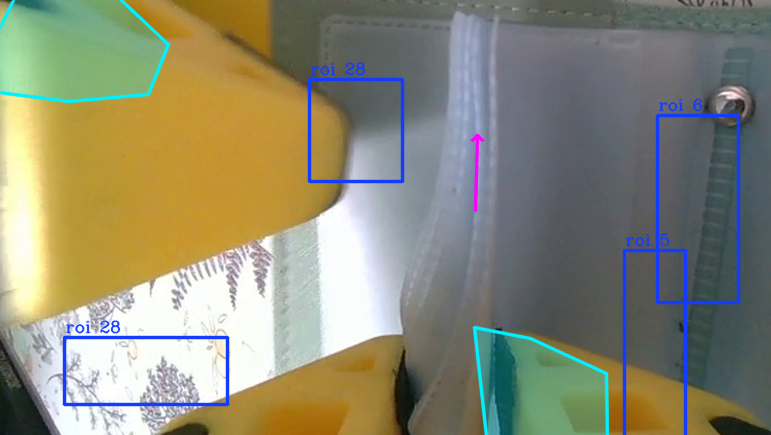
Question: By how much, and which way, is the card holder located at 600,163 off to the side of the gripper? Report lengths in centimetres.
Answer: right 2.8

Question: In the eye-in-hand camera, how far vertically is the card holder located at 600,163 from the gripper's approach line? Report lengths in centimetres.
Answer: up 2.5

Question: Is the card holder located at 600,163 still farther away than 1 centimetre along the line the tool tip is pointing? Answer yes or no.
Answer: Yes.

